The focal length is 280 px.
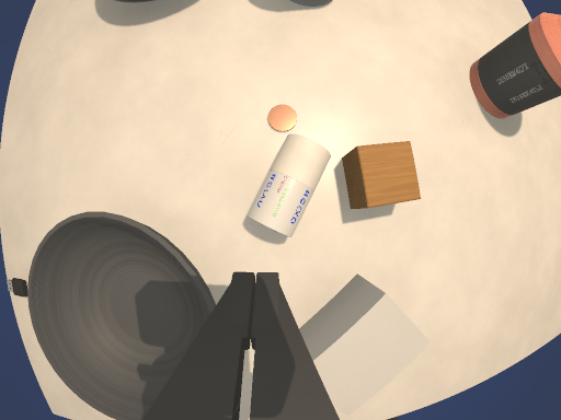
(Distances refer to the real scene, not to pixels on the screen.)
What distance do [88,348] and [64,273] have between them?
0.214 ft

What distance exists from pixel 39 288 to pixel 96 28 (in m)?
0.249

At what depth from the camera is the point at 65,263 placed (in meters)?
0.160

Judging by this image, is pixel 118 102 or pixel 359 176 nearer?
pixel 359 176

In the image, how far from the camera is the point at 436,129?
205 mm

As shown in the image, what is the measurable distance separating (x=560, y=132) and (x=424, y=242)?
27.5 cm

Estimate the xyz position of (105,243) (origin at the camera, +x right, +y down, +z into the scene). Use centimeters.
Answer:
(-12.9, 2.5, 17.4)

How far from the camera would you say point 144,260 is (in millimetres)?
189

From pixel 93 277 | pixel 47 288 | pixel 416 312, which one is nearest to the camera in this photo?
pixel 47 288

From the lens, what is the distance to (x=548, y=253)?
0.210 m

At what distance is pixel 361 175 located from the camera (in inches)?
6.50

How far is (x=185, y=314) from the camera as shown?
0.622ft

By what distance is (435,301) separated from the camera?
0.203 m

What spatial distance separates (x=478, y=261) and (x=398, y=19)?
0.243 metres

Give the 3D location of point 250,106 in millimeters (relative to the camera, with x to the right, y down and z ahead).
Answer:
(-23, -79, 199)

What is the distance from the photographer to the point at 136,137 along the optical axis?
19.5 cm

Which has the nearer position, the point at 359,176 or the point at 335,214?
the point at 359,176
